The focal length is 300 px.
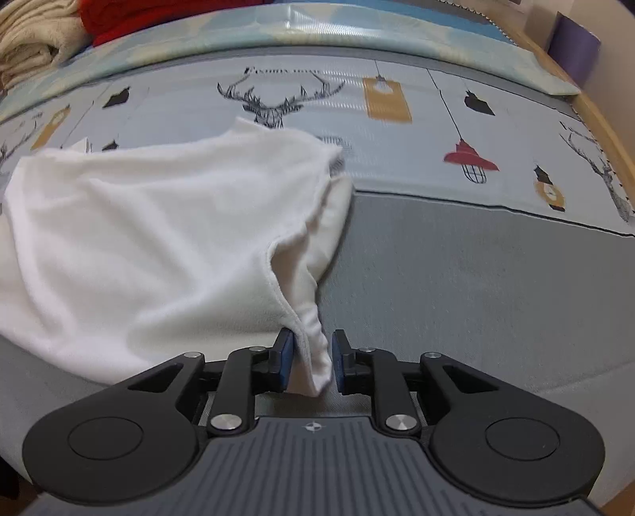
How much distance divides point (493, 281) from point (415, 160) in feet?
0.527

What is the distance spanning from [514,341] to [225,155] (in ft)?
1.034

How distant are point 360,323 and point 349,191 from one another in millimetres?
113

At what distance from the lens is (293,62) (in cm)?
40.9

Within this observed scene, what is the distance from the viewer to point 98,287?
18.5 cm

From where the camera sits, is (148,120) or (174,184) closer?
(174,184)

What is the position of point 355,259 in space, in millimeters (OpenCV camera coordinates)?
(34, -6, 256)

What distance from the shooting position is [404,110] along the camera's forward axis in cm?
35.7

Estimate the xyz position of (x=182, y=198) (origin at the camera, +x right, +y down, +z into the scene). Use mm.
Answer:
(-107, -55, 218)

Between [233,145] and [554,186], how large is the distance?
0.431 meters

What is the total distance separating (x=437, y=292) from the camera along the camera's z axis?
0.245m

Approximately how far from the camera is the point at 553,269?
25.9cm

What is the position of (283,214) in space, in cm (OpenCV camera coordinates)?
(-2.3, -3.8, 21.0)

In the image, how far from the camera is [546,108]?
0.425m

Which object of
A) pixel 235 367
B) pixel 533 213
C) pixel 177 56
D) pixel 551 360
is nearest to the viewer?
pixel 235 367

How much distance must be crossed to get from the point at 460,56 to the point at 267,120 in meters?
0.466

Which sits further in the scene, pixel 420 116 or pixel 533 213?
pixel 420 116

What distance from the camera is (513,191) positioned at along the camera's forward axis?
0.304 m

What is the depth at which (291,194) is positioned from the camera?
0.217 metres

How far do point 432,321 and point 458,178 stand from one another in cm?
17.8

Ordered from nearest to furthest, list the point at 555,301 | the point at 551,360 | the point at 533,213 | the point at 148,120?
1. the point at 551,360
2. the point at 555,301
3. the point at 533,213
4. the point at 148,120

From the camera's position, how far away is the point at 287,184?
0.221 m

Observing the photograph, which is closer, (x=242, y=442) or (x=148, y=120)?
(x=242, y=442)
